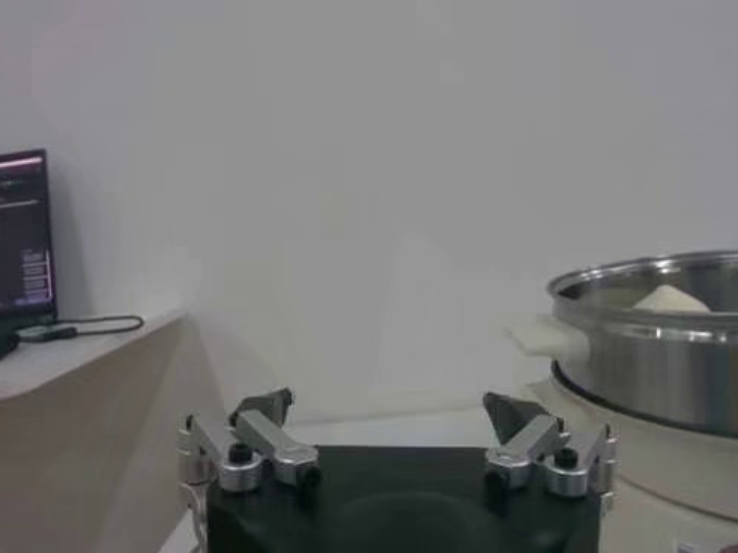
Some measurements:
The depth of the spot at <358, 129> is 71.8 cm.
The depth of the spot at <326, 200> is 73.1 cm.
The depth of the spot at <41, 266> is 74.0 cm.
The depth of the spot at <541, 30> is 68.1 cm.
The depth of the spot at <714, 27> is 65.6 cm.
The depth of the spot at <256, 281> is 75.3 cm.
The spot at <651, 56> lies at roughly 66.9 cm from the camera.
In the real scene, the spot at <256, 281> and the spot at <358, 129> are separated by 27.2 cm, point to point.
